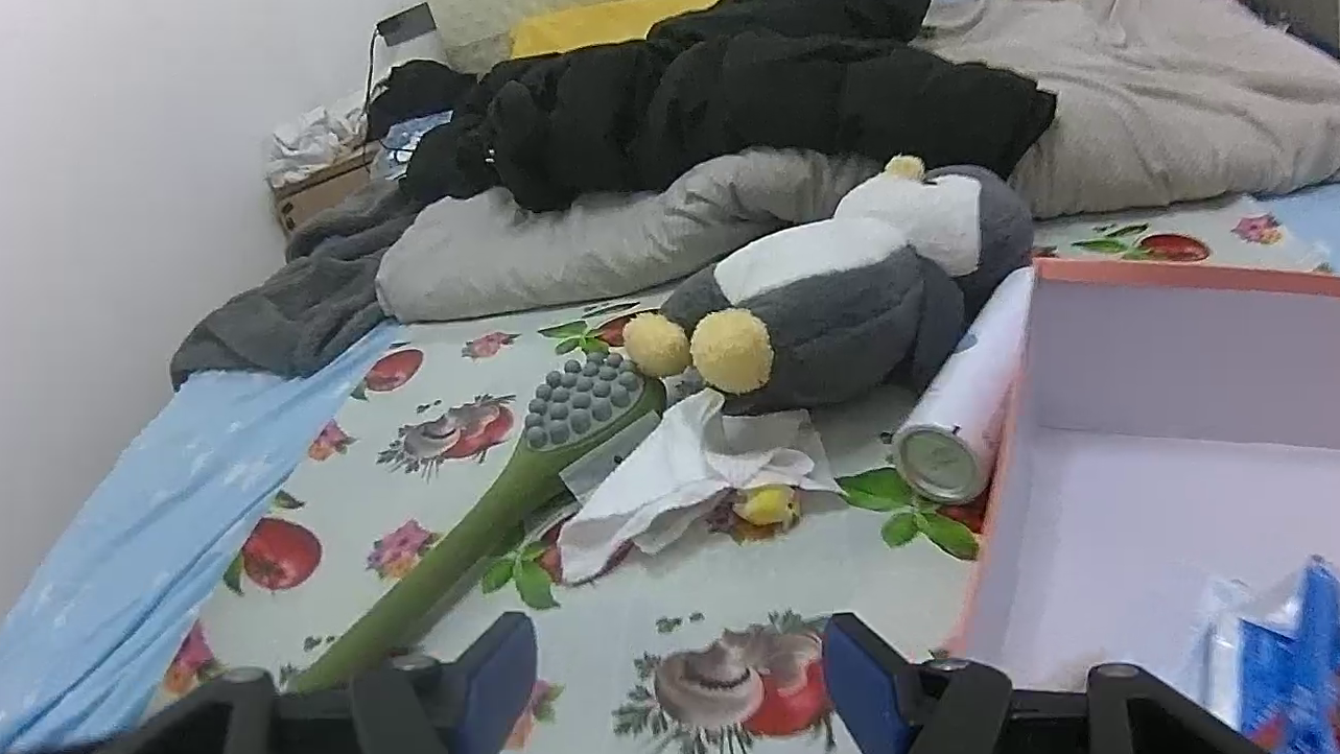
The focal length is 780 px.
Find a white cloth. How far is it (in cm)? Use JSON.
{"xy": [703, 450], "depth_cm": 46.4}
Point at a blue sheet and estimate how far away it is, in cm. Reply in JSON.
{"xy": [81, 648], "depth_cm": 52.3}
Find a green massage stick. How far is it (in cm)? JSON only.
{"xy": [592, 398], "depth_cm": 53.2}
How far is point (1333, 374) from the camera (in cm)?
32.1
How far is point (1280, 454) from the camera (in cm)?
36.0
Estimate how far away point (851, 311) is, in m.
0.444
